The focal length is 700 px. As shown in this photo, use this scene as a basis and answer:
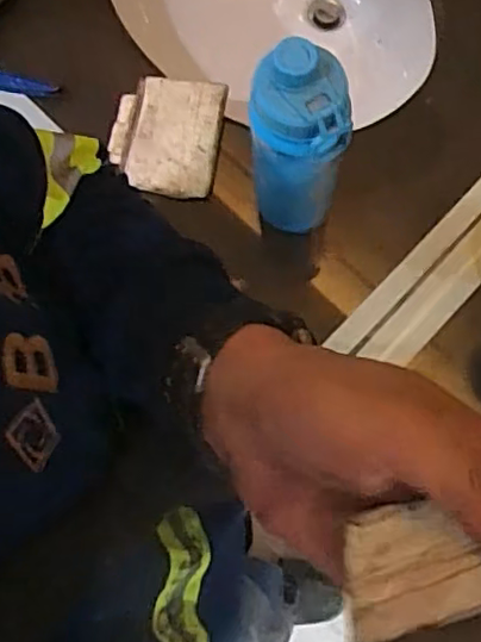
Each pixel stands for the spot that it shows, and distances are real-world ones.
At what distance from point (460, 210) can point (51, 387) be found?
535 mm

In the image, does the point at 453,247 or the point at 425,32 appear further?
the point at 425,32

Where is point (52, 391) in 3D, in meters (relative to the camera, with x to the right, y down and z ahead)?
(-0.077, 0.028, 0.303)

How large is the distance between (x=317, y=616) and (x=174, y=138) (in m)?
1.035

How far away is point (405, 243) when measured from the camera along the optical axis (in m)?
0.704

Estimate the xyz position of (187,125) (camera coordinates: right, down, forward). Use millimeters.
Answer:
(-55, -211, 737)

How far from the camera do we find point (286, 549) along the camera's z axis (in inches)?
57.21

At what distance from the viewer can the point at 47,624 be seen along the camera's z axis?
288 millimetres

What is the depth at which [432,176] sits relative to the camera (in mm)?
723

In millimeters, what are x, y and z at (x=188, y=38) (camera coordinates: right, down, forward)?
(-75, -418, 1000)

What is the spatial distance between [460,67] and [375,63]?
25.1 cm

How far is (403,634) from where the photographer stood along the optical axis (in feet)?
0.666

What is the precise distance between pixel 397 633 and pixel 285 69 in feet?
1.194

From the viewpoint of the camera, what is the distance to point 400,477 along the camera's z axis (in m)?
0.221

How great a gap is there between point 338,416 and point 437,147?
57.7 cm

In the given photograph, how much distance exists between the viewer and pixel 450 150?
730mm

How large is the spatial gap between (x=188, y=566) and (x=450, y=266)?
444 mm

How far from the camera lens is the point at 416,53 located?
95.8 cm

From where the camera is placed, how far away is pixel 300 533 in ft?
0.861
